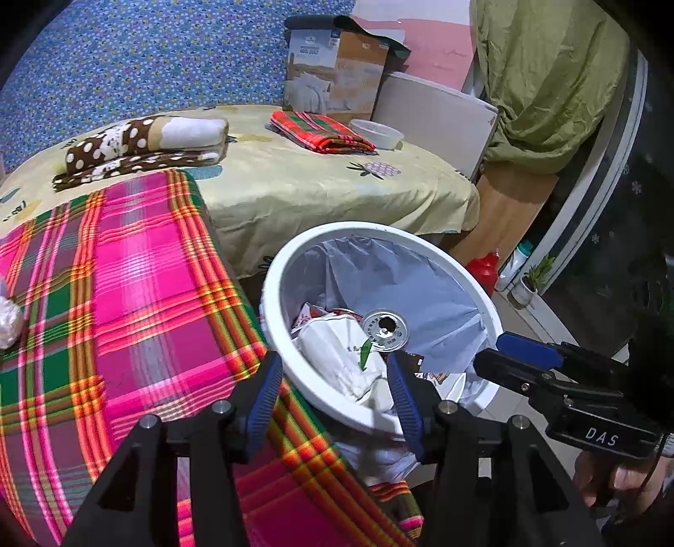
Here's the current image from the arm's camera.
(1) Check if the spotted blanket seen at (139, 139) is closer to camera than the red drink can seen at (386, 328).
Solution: No
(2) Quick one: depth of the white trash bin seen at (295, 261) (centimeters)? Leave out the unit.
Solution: 25.3
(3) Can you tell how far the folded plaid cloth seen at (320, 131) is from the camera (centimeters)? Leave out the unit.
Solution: 72.3
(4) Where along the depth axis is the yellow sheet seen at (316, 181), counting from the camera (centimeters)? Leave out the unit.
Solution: 54.8
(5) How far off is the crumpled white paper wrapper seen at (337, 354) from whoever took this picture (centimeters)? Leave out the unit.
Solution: 19.7
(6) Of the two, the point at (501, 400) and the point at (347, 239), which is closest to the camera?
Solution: point at (347, 239)
